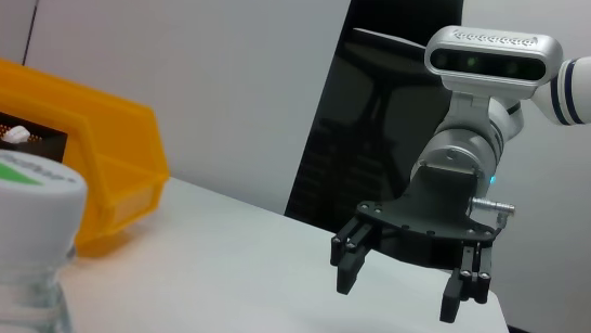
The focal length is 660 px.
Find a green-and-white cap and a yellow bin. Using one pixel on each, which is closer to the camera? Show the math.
Green-and-white cap: at (12, 205), depth: about 14.7 cm
Yellow bin: at (113, 149), depth: about 64.8 cm
Compare the depths: 14.7 < 64.8
Closer: green-and-white cap
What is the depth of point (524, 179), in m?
2.614
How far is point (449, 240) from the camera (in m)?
0.429
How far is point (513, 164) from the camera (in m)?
2.605
